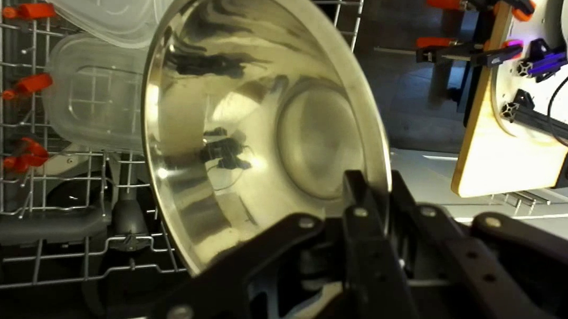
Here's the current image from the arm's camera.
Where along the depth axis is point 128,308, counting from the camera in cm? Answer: 51.0 centimetres
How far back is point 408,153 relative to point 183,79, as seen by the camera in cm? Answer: 121.5 centimetres
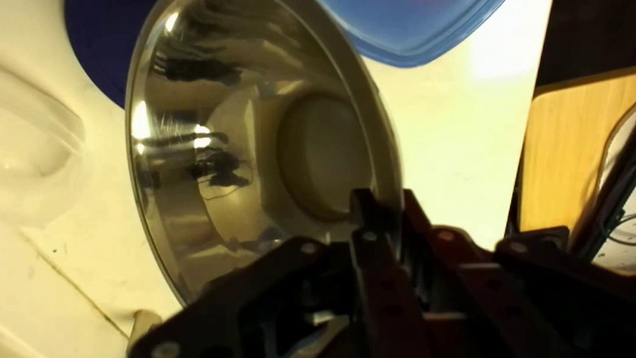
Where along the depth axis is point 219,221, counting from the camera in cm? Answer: 26.5 centimetres
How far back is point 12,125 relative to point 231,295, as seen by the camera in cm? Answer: 33.3 centimetres
